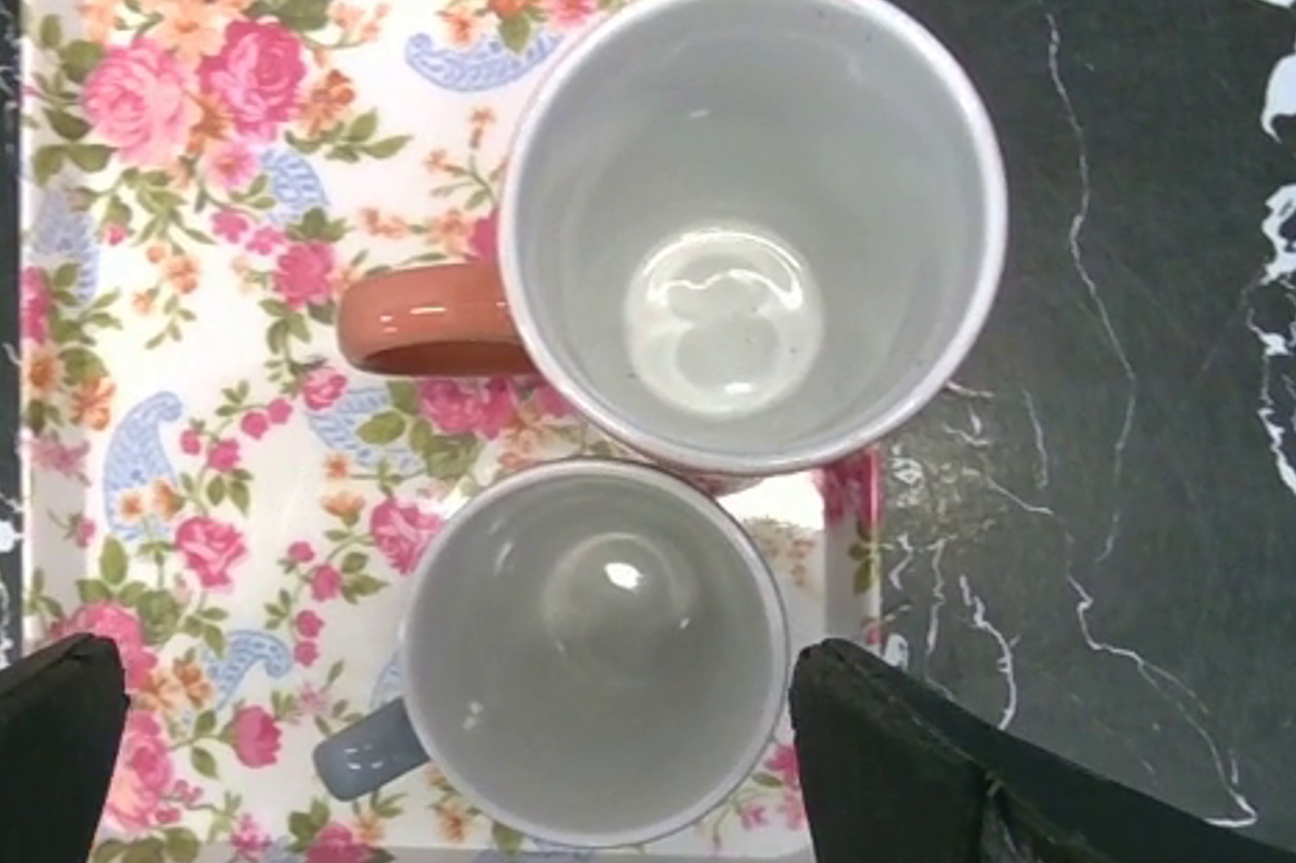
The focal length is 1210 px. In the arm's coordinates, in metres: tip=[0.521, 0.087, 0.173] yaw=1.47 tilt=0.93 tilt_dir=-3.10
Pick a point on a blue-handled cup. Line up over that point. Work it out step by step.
Blue-handled cup: pixel (595, 650)
Going straight down, the gripper lands at: (585, 622)
Offset right in the image ≈ 0.003 m
Offset up in the image ≈ -0.007 m
Image right, in the arm's axes = (cos(yaw), sin(yaw)) = (cos(1.47), sin(1.47)) = (0.101, 0.995)
Image up, in the arm's axes = (-sin(yaw), cos(yaw)) = (-0.995, 0.101)
Move = offset right × image right + offset up × image up = 0.003 × (0.101, 0.995) + (-0.007) × (-0.995, 0.101) = (0.007, 0.002) m
Goal = tip + move = (0.521, 0.087) + (0.007, 0.002) = (0.528, 0.089) m
Distance to move = √(0.007² + 0.002²) = 0.007 m
Already lined up (within 0.02 m)? 0.007 < 0.02, so yes
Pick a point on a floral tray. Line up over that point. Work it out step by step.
Floral tray: pixel (170, 262)
Going straight down, the gripper lands at: (585, 622)
Offset right in the image ≈ -0.109 m
Offset up in the image ≈ 0.095 m
Image right, in the arm's axes = (cos(yaw), sin(yaw)) = (cos(1.47), sin(1.47)) = (0.101, 0.995)
Image up, in the arm's axes = (-sin(yaw), cos(yaw)) = (-0.995, 0.101)
Move = offset right × image right + offset up × image up = -0.109 × (0.101, 0.995) + 0.095 × (-0.995, 0.101) = (-0.106, -0.099) m
Goal = tip + move = (0.521, 0.087) + (-0.106, -0.099) = (0.415, -0.012) m
Distance to move = √((-0.106)² + (-0.099)²) = 0.145 m
Already lined up (within 0.02 m)? 0.145 ≥ 0.02, so no
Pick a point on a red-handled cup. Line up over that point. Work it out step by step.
Red-handled cup: pixel (750, 220)
Going straight down, the gripper lands at: (585, 622)
Offset right in the image ≈ 0.041 m
Offset up in the image ≈ 0.094 m
Image right, in the arm's axes = (cos(yaw), sin(yaw)) = (cos(1.47), sin(1.47)) = (0.101, 0.995)
Image up, in the arm's axes = (-sin(yaw), cos(yaw)) = (-0.995, 0.101)
Move = offset right × image right + offset up × image up = 0.041 × (0.101, 0.995) + 0.094 × (-0.995, 0.101) = (-0.089, 0.050) m
Goal = tip + move = (0.521, 0.087) + (-0.089, 0.050) = (0.432, 0.137) m
Distance to move = √((-0.089)² + 0.050²) = 0.102 m
Already lined up (within 0.02 m)? 0.102 ≥ 0.02, so no
